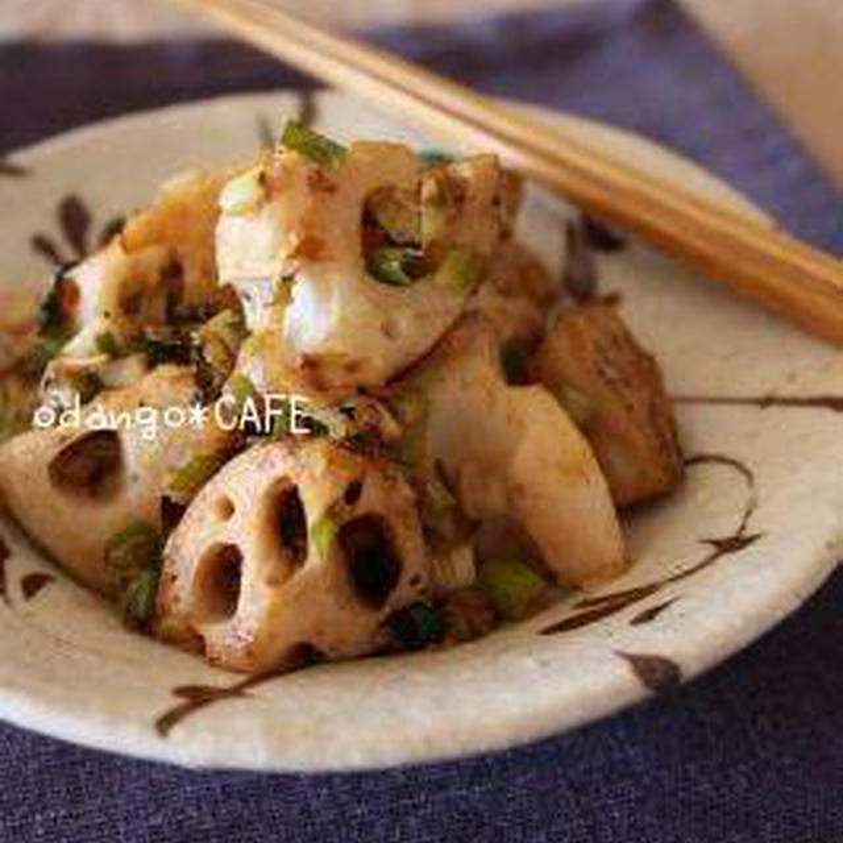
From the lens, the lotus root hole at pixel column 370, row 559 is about 33.9 centimetres away.
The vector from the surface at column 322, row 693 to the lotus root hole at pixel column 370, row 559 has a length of 2.8 centimetres.
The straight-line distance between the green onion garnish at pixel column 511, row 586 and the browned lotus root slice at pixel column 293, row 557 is 4.2 centimetres.
